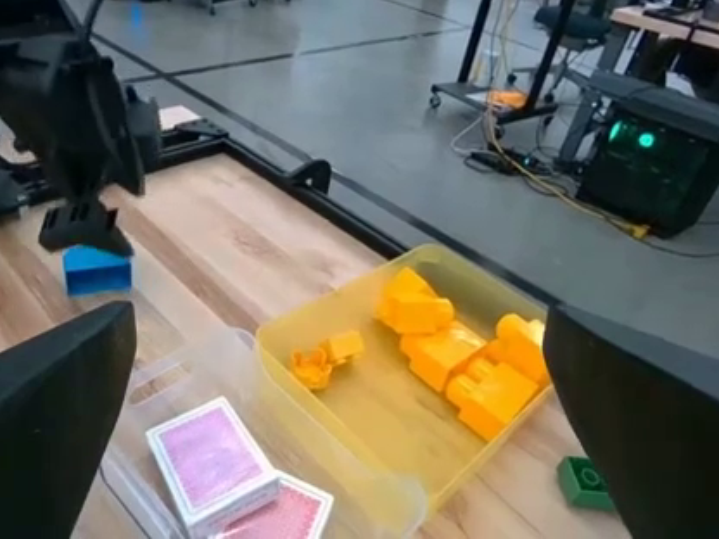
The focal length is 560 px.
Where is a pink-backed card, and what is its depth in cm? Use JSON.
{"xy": [215, 467], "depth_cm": 38.7}
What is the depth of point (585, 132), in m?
3.011
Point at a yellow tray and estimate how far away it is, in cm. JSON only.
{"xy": [388, 417], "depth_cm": 48.8}
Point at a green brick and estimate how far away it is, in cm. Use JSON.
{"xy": [585, 489], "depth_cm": 42.9}
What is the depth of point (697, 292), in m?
2.283
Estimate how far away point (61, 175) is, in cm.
46.6
